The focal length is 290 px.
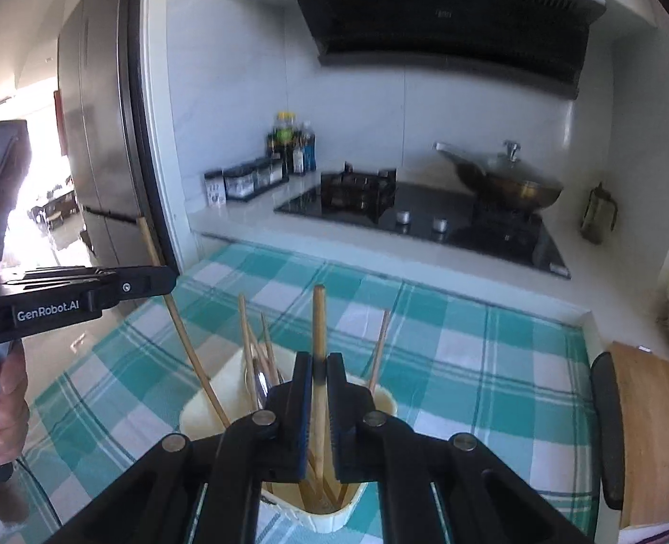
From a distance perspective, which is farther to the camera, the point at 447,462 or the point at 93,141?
the point at 93,141

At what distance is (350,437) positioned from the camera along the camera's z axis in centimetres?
7.3

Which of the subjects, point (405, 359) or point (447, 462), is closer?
point (447, 462)

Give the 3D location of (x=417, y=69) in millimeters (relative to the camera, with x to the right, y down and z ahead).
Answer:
(297, -702, 814)

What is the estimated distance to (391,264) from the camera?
1.884 ft

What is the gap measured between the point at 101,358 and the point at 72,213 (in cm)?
557.4

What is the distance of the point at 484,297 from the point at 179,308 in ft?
1.950

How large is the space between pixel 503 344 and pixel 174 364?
1.795 ft

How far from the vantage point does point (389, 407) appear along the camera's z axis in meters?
0.225

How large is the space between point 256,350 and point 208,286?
0.362 metres

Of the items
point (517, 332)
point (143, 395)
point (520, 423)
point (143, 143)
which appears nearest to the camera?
point (520, 423)

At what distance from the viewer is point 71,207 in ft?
11.784

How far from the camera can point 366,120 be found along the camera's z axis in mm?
988

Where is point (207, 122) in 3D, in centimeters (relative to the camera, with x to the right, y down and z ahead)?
(-37.2, -45.2, 73.8)

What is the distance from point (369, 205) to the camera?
2.553 feet

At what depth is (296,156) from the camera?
3.437 ft

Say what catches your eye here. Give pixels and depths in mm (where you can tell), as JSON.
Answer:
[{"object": "wooden cutting board", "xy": [651, 434]}, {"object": "cream utensil holder", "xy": [232, 392], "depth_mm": 265}, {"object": "wok", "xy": [507, 182], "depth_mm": 545}, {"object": "fridge", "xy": [98, 143], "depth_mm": 742}, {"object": "chopstick", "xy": [179, 329]}, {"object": "stove", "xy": [421, 219], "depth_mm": 706}]

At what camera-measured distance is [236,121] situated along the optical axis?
0.843 meters
